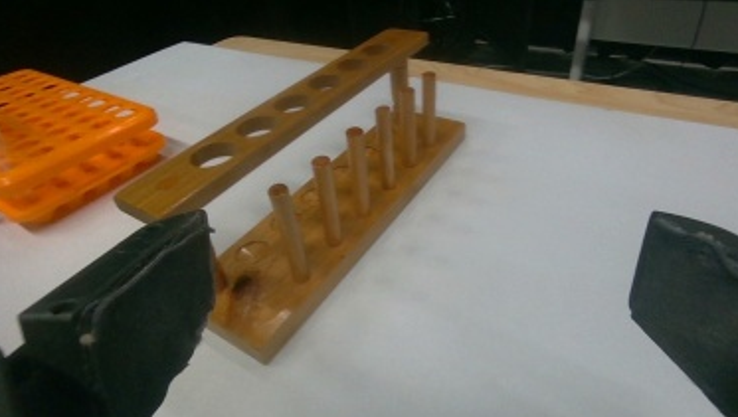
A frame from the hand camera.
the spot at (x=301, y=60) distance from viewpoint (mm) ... 602
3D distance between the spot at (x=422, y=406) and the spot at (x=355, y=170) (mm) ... 127
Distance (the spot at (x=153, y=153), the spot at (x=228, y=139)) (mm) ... 185
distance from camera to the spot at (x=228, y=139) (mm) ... 220
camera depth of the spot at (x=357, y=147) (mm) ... 237
